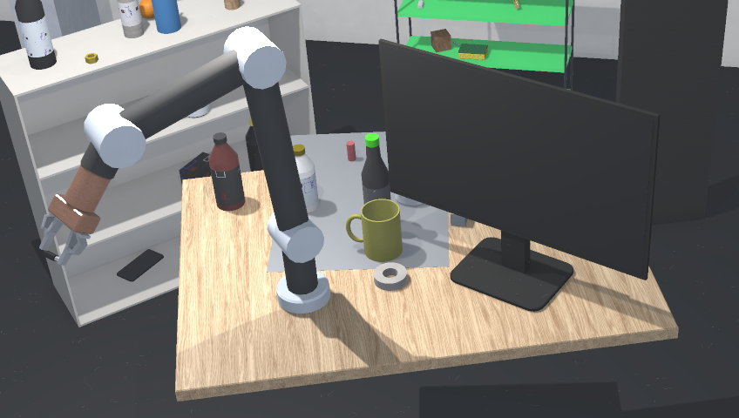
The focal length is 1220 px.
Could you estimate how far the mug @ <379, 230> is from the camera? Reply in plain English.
In this image, the depth of the mug @ <379, 230> is roughly 258 centimetres.

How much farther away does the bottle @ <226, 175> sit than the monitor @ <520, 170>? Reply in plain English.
Relative to the monitor @ <520, 170>, the bottle @ <226, 175> is further back by 38 centimetres.

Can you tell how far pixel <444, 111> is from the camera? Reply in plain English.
Pixel <444, 111> sits 242 centimetres from the camera.

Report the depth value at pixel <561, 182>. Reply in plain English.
Measured from the camera, pixel <561, 182> is 234 centimetres away.

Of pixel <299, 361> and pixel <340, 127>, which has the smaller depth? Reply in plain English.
Between pixel <299, 361> and pixel <340, 127>, the one more in the foreground is pixel <299, 361>.

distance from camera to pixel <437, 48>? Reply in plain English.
The depth at pixel <437, 48> is 442 centimetres.

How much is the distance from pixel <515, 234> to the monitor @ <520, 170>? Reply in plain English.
A straight line from pixel <515, 234> to the monitor @ <520, 170> would be 16 centimetres long.

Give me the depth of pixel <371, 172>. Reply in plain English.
From the lens, pixel <371, 172> is about 263 centimetres away.

